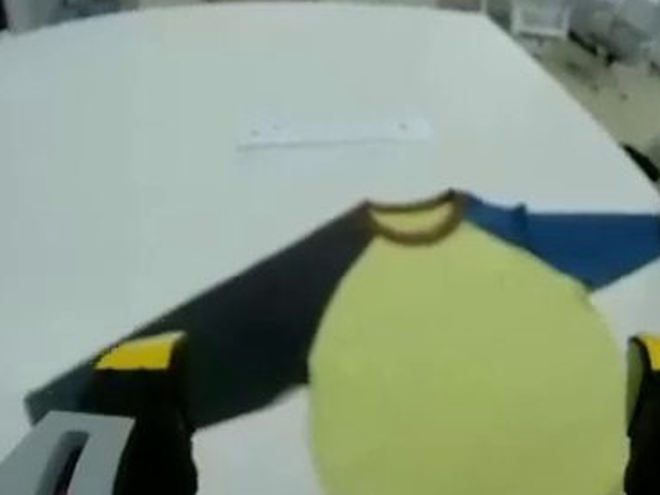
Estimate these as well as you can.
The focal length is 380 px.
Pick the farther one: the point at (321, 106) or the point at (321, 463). The more distant is the point at (321, 106).
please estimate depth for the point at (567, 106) Estimated at 679 mm.
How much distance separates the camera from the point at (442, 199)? Depth: 479 mm.
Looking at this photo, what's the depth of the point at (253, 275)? Its depth is about 402 mm.
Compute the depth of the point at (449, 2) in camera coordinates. Approximately 2942 mm.
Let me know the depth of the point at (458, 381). About 342 mm.
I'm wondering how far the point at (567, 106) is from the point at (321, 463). About 821 mm.
